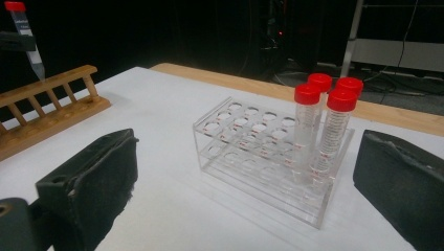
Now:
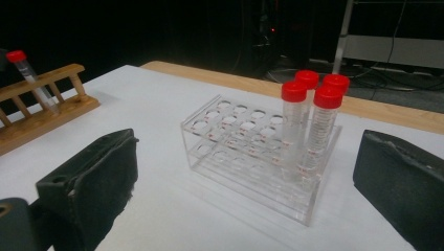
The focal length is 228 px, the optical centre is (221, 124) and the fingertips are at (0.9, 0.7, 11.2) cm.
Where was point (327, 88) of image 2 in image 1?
[341, 91]
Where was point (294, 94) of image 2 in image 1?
[308, 97]
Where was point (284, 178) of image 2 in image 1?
[295, 180]
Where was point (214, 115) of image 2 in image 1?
[225, 117]
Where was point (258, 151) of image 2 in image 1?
[269, 153]
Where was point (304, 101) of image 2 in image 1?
[317, 104]
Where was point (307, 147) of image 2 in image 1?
[319, 150]
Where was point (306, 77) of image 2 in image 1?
[319, 80]
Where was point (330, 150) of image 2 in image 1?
[343, 152]
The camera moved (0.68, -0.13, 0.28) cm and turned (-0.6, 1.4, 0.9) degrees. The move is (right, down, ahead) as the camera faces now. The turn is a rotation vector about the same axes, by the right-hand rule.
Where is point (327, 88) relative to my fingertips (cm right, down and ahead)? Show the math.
Same point in image 1: (341, 91)
Lens distortion: small
With the camera's turn undone = (341, 91) rotated by (0.6, -1.4, -0.9) degrees = (334, 87)
Shift in x = 334 - 327 = 7 px, too small to triangulate
Depth ≈ 18.5 cm
Right of the camera = (x - centre x) × depth / focal length = (327 - 221) × 18.5 / 228 = 8.6 cm
Down from the camera = (y - centre y) × depth / focal length = (88 - 124) × 18.5 / 228 = -2.9 cm
From the fingertips = (right, down, depth) - fingertips = (8.6, -2.9, 18.5) - (0.9, 0.7, 11.2) = (7.7, -3.6, 7.3) cm
Between the fingers? no
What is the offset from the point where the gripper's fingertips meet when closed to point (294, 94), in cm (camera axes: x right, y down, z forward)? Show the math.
Same point in image 1: (308, 97)
Lens distortion: small
With the camera's turn undone = (308, 97) rotated by (0.6, -1.4, -0.9) degrees = (301, 94)
Shift in x = 301 - 294 = 7 px, too small to triangulate
Depth ≈ 18.6 cm
Right of the camera = (x - centre x) × depth / focal length = (294 - 221) × 18.6 / 228 = 6.0 cm
Down from the camera = (y - centre y) × depth / focal length = (94 - 124) × 18.6 / 228 = -2.4 cm
From the fingertips = (right, down, depth) - fingertips = (6.0, -2.4, 18.6) - (0.9, 0.7, 11.2) = (5.1, -3.1, 7.4) cm
Between the fingers? no
